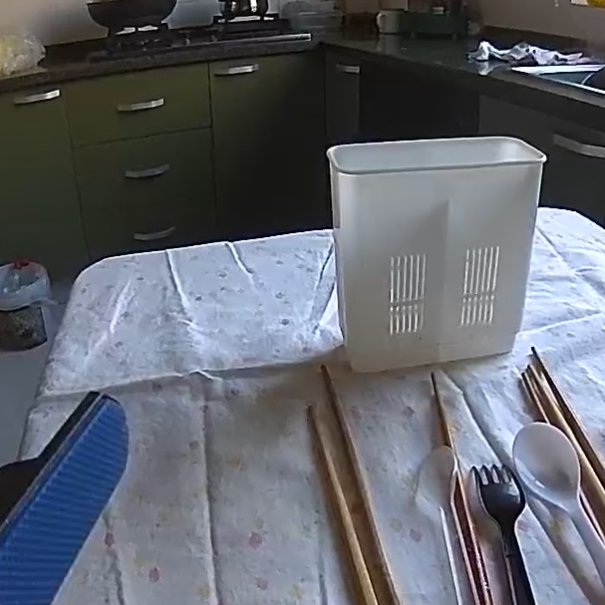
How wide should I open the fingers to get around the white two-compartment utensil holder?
14.1 cm

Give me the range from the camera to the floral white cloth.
28.9 cm

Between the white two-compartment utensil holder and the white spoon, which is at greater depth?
the white two-compartment utensil holder

